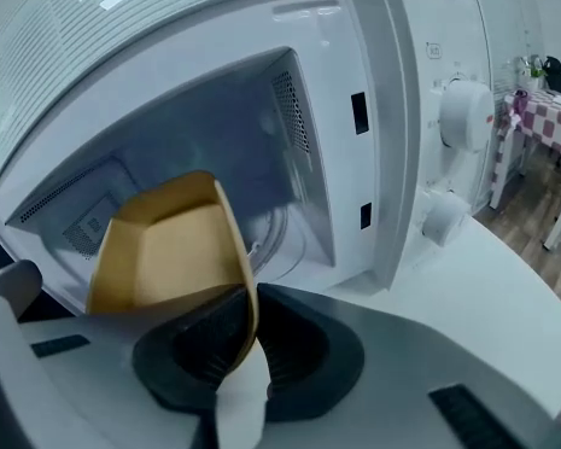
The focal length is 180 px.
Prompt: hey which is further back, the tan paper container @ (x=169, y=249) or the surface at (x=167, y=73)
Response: tan paper container @ (x=169, y=249)

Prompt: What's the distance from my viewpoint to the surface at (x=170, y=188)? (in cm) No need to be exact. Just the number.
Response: 15

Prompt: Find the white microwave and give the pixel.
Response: (x=385, y=105)

